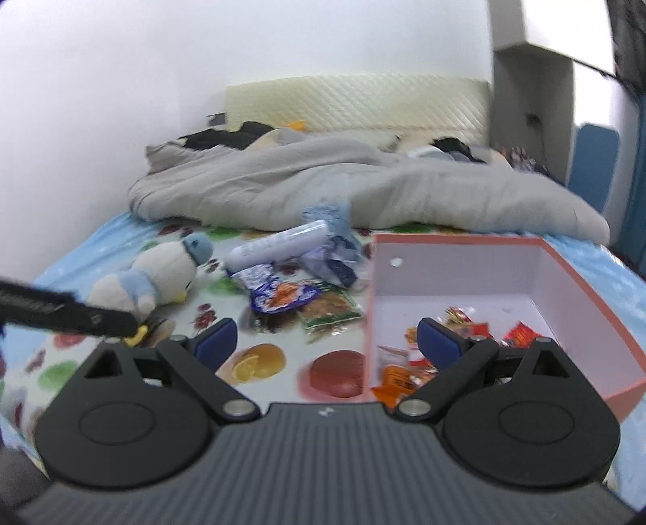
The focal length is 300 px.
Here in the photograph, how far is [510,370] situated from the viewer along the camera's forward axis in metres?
0.075

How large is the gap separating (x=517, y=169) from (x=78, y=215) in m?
2.620

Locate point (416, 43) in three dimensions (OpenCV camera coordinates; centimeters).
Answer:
(59.3, -137.9, 158.7)

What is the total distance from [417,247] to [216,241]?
52.7 cm

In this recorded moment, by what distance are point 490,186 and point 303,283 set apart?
0.583 m

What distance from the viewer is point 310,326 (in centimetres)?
44.9

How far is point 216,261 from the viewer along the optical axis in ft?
2.173

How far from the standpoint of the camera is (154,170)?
110.2 cm

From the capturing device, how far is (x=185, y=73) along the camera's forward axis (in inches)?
72.86

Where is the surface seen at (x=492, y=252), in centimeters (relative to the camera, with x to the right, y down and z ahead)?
(27.6, 0.3, 45.1)

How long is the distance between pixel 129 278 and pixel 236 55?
2.019 meters

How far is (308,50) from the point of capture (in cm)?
171.4

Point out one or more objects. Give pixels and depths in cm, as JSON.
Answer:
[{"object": "box", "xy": [452, 279], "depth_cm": 48.3}]

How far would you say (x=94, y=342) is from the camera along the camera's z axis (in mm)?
399

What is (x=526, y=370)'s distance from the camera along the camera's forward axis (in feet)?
0.207

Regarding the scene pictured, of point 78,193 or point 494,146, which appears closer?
point 78,193

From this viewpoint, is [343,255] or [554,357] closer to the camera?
[554,357]

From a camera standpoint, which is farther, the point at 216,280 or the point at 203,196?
the point at 203,196
